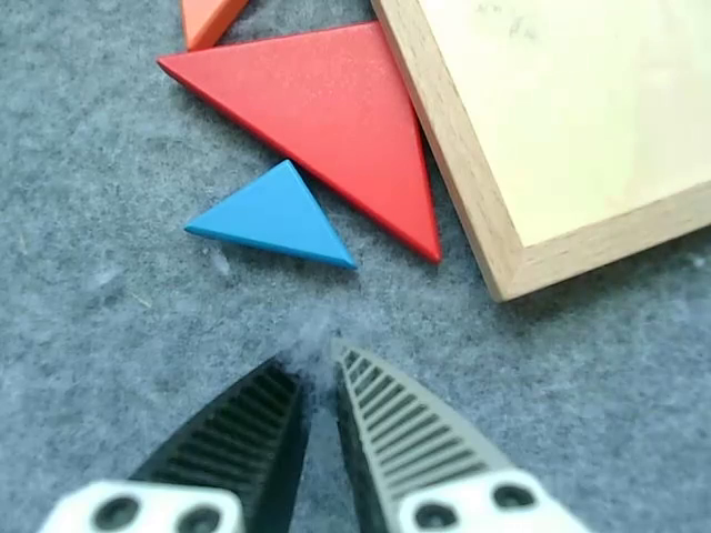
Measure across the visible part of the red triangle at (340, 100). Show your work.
Physical size ≈ 4.1 cm
Opposite edges: (297, 162), (384, 39)
Size in pixels = √((384 - 297)² + (162 - 39)²) = 151 px
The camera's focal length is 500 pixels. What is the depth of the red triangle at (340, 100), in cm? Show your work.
Distance from the camera = focal length · physical size / size in pixels = 500 · 4.1 / 151 = 13.6 cm
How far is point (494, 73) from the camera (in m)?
0.134
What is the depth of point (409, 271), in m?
0.136
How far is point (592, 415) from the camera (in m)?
0.127
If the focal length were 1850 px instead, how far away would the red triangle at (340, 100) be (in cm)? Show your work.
Distance from the camera = focal length · physical size / size in pixels = 1850 · 4.1 / 151 = 50.2 cm
